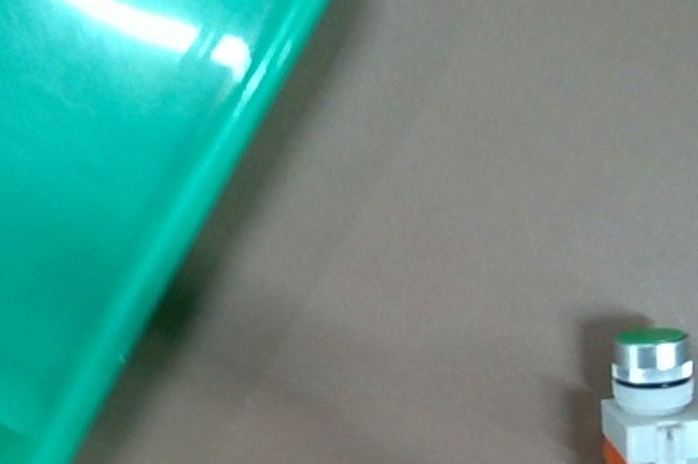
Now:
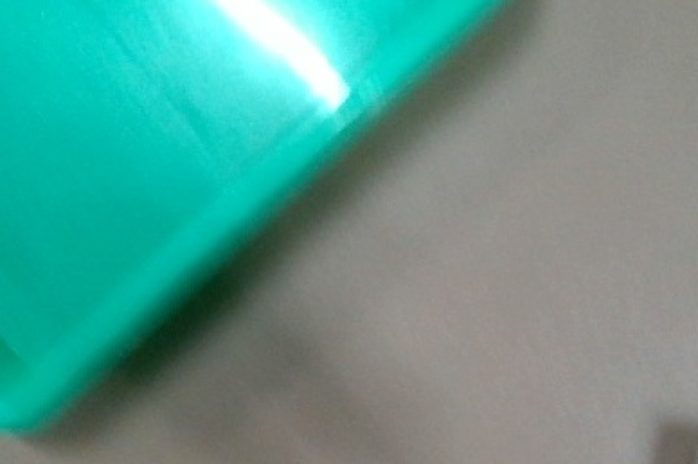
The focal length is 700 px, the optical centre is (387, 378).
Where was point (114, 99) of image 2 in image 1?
[19, 183]
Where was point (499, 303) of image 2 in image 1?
[414, 262]
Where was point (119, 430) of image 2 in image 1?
out of view
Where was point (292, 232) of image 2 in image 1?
[217, 255]
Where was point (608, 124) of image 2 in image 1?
[462, 78]
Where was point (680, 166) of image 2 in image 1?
[535, 97]
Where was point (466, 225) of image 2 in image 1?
[366, 204]
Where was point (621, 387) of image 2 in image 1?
[538, 303]
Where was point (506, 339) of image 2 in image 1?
[430, 291]
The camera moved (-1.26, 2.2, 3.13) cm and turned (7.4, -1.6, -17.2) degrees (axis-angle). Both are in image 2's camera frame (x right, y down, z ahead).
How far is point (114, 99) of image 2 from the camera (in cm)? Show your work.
Match in image 1: (19, 183)
Lens distortion: small
Corrected for the turn = (19, 183) rotated by (-7.4, 1.6, 17.2) degrees = (113, 187)
Shift in y = 187 − 99 = 88 px
Pixels from centre = 187 − 378 = -191 px
Depth = (focal length × move down − pixels from centre × move ahead) ÷ shift = (700 × 2.2 − (-191) × 3.13) ÷ 88 = (1540 − (-597.83)) ÷ 88 = 2137.83 ÷ 88 = 24.3 cm
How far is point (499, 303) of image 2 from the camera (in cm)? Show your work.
Match in image 1: (414, 262)
Lens distortion: small
Corrected for the turn = (414, 262) rotated by (-7.4, 1.6, 17.2) degrees = (452, 368)
Shift in y = 368 − 303 = 65 px
Pixels from centre = 368 − 378 = -10 px
Depth = (focal length × move down − pixels from centre × move ahead) ÷ shift = (700 × 2.2 − (-10) × 3.13) ÷ 65 = (1540 − (-31.3)) ÷ 65 = 1571.3 ÷ 65 = 24.2 cm
